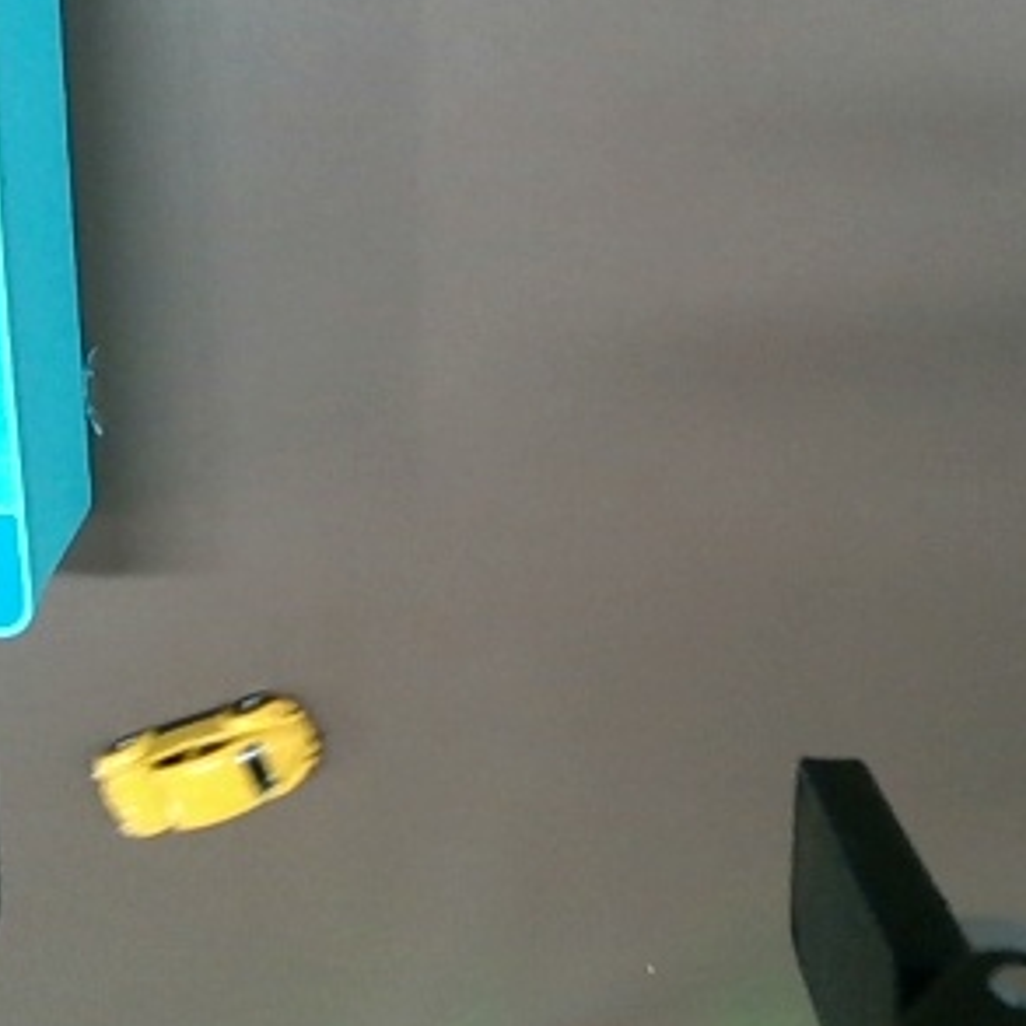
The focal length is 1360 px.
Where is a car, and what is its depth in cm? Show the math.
Pixel: (208, 765)
Edges: (104, 803), (320, 733)
Apparent span = sqrt((320 - 104)^2 + (803 - 733)^2) = 227 px
Real span: about 11.1 cm
Distance from the camera = focal length * real span / apparent span = 1360 * 11.1 / 227 = 66.5 cm
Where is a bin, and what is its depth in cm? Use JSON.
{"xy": [36, 236], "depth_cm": 55.6}
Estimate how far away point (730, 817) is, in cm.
66.2
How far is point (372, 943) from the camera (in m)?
0.693
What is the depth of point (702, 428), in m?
0.613
